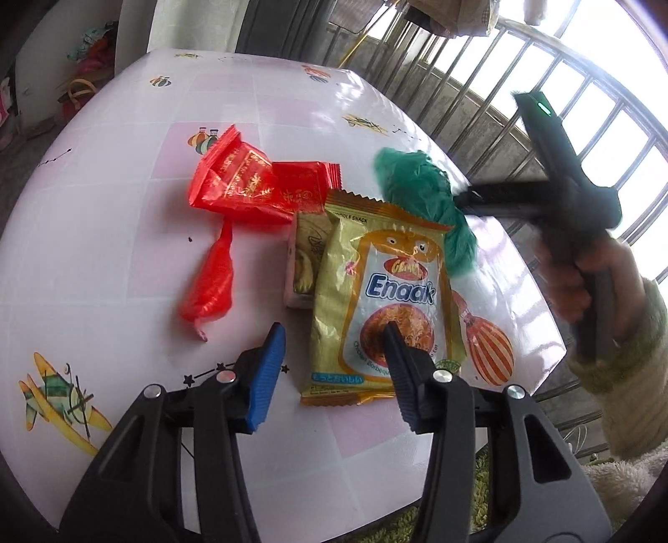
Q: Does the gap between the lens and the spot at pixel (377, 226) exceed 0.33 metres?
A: nope
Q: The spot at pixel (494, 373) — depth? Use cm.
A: 16.4
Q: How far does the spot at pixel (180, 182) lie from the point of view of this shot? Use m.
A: 0.157
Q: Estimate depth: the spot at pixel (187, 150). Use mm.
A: 177
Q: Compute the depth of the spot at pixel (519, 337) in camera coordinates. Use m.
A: 0.198
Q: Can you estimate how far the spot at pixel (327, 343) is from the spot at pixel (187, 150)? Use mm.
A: 194
